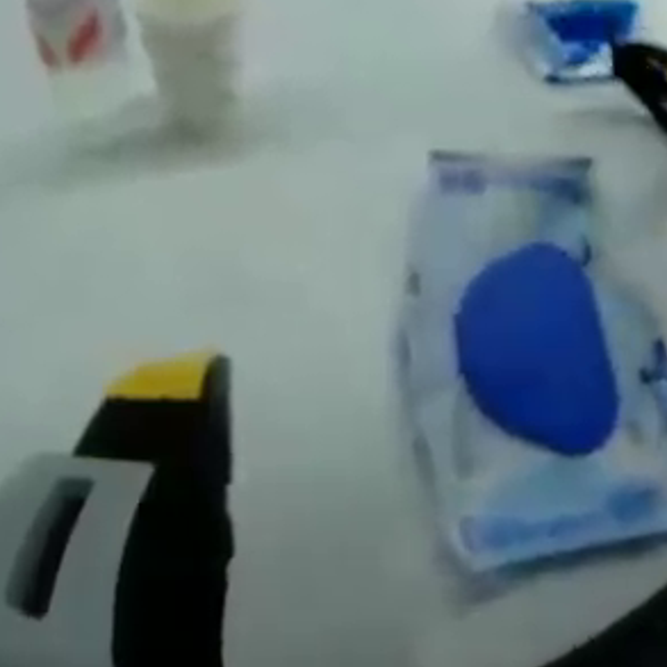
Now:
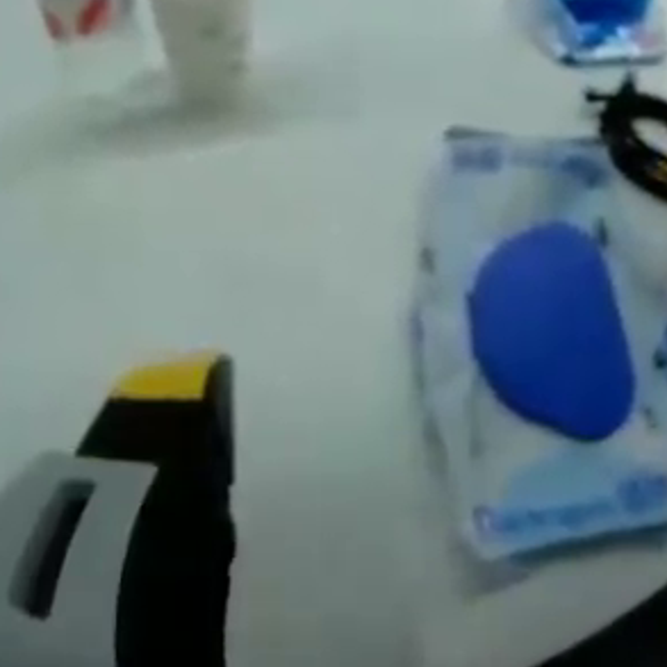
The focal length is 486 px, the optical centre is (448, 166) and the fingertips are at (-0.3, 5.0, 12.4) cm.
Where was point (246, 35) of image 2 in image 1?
[236, 63]
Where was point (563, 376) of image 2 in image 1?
[548, 393]
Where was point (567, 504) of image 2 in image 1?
[556, 516]
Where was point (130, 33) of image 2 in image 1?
[121, 60]
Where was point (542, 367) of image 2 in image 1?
[529, 384]
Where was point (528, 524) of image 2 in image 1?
[517, 536]
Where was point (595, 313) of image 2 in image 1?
[579, 330]
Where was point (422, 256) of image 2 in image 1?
[409, 278]
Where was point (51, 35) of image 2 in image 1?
[43, 61]
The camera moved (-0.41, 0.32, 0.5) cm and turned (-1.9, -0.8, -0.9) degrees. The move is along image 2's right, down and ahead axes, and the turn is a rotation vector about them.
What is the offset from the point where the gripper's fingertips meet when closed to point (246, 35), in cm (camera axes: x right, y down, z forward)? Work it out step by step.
Same point in image 1: (236, 63)
Lens distortion: too large to triangulate
Estimated depth ≈ 25.5 cm
Right of the camera ≈ -11.6 cm
Down from the camera ≈ -7.5 cm
From the fingertips = (right, down, depth) − fingertips = (-11.6, -7.5, 25.5) − (-0.3, 5.0, 12.4) = (-11.3, -12.5, 13.1) cm
If I closed now, would that point be between the fingertips? no
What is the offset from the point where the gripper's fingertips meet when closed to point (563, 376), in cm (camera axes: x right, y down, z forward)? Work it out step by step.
Same point in image 1: (548, 393)
Lens distortion: large, but it has little effect on this depth
Without the rotation = (548, 393) rotated by (1.9, 0.8, 0.9) degrees = (550, 376)
Shift in x = 550 − 563 = -13 px
Pixels from centre = 550 − 448 = 102 px
Depth = (focal length × move right − pixels from centre × move ahead) ÷ shift = (486 × (-0.41) − 102 × 0.5) ÷ (-13) = (-199.26 − 51) ÷ (-13) = -250.26 ÷ (-13) = 19.3 cm
Right of the camera ≈ 5.0 cm
Down from the camera ≈ 9.1 cm
From the fingertips = (right, down, depth) − fingertips = (5.0, 9.1, 19.3) − (-0.3, 5.0, 12.4) = (5.3, 4.1, 6.9) cm
If I closed now, would that point be between the fingertips? no
